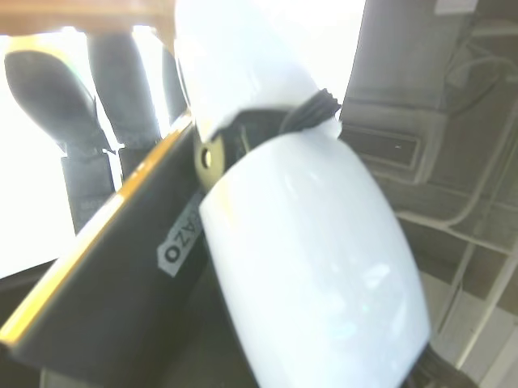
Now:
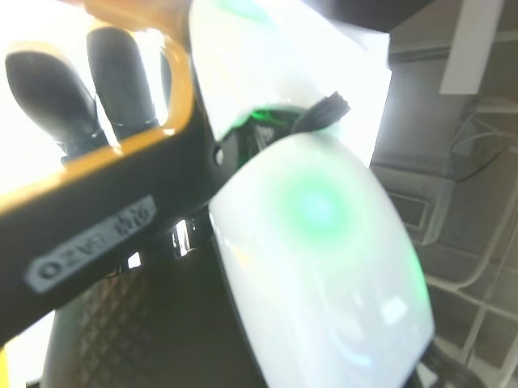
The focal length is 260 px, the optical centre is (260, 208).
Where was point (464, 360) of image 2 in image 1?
[452, 294]
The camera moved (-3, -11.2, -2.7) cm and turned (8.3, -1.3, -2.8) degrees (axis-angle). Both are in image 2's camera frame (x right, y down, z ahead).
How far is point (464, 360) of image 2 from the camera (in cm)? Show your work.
Match in image 1: (452, 294)
Lens distortion: too large to triangulate
Estimated depth ≈ 170.3 cm
